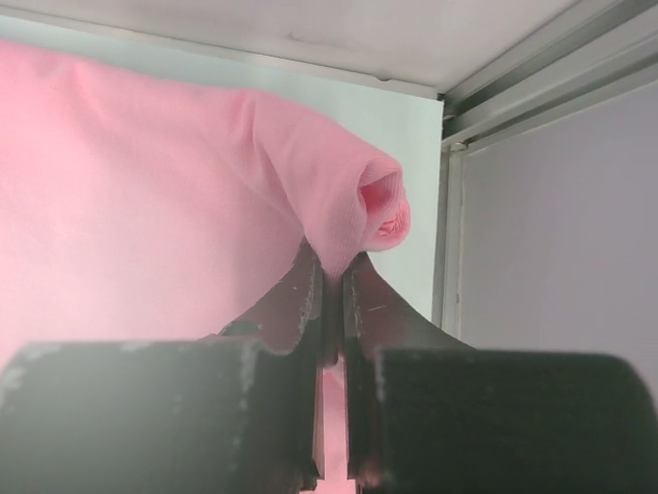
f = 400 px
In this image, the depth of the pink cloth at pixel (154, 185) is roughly 17.3 centimeters.
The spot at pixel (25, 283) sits 16.8 centimeters from the camera.
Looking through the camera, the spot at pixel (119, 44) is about 18.0 centimeters away.
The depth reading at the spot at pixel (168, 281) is 17.6 centimeters.
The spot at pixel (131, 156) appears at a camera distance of 17.0 centimeters.
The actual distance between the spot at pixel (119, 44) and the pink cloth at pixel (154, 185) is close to 6.9 centimeters.
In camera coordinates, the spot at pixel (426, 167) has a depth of 20.7 centimeters.
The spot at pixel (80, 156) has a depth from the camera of 16.7 centimeters.
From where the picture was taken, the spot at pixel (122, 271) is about 17.3 centimeters away.
